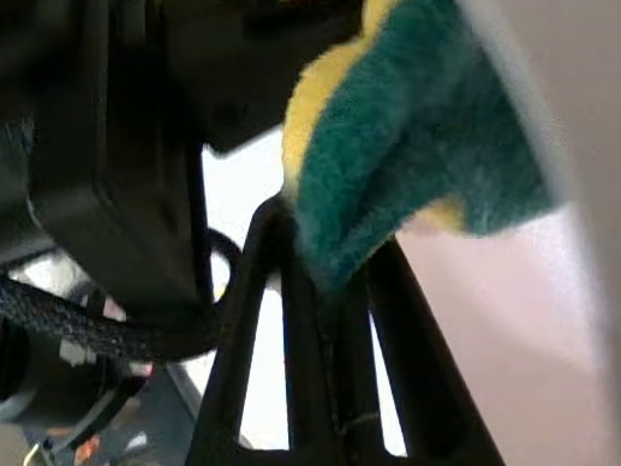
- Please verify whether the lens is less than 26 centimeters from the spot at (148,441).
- nope
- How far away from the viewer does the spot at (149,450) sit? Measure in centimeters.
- The depth of the spot at (149,450) is 56.2 centimeters.
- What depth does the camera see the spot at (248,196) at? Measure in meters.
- Looking through the camera, the spot at (248,196) is about 0.442 meters away.
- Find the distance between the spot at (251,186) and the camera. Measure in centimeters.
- Seen from the camera, the spot at (251,186) lies at a depth of 43.7 centimeters.
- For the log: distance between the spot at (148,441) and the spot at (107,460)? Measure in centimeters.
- The spot at (148,441) and the spot at (107,460) sit about 4.2 centimeters from each other.
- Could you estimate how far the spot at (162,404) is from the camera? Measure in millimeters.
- Seen from the camera, the spot at (162,404) lies at a depth of 568 millimeters.
